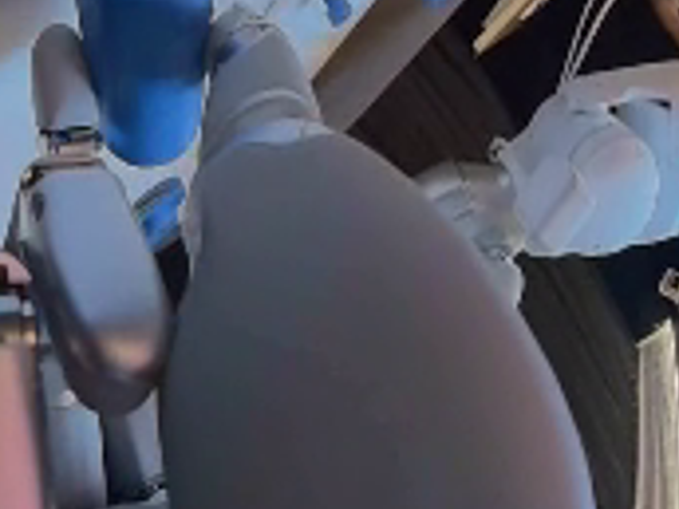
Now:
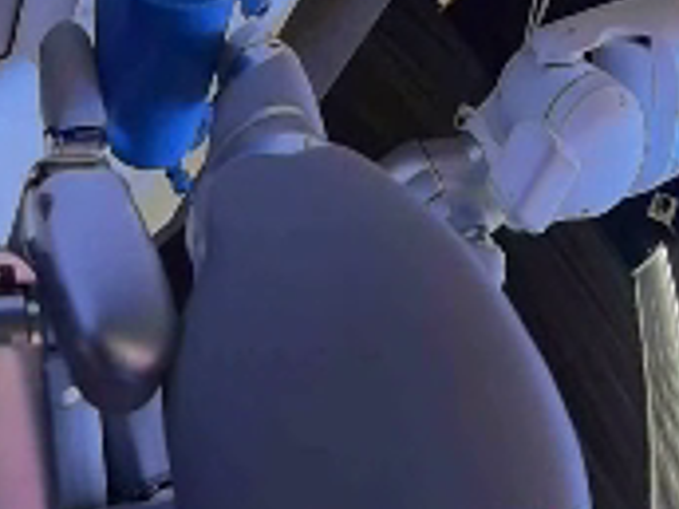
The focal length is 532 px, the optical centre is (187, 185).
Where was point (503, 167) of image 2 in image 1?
[528, 195]
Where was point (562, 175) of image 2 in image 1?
[579, 208]
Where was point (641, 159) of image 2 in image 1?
[652, 210]
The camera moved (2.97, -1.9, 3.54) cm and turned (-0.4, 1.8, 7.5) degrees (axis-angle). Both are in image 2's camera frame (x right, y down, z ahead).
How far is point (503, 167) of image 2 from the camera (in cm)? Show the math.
Same point in image 1: (528, 195)
Lens distortion: too large to triangulate
Depth by eye ≈ 30.0 cm
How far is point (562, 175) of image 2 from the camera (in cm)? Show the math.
Same point in image 1: (579, 208)
Lens distortion: too large to triangulate
Depth by eye ≈ 27.0 cm
